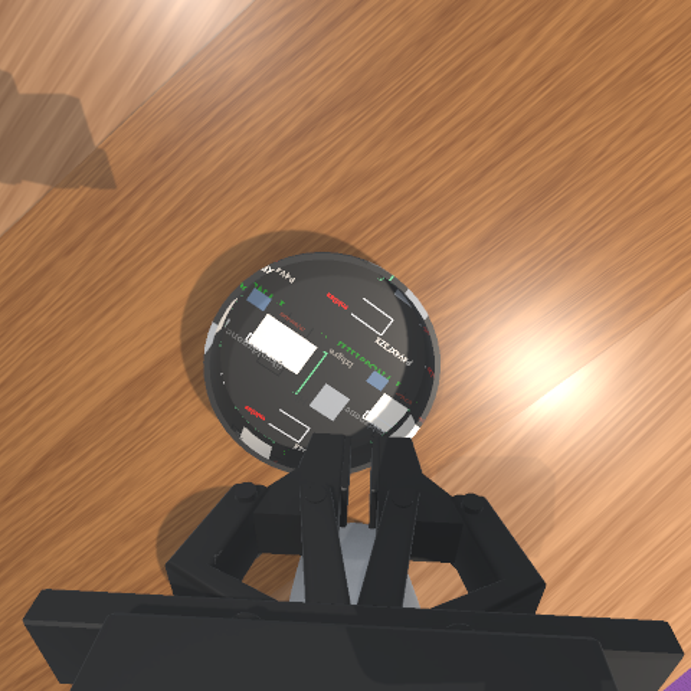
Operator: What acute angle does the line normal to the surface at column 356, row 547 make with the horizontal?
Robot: 6°
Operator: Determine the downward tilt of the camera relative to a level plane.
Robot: 74°
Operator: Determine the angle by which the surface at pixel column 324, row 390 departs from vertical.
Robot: 90°
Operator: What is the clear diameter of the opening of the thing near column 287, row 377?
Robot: 126 mm
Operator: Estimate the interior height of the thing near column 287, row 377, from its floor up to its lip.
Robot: 21 mm
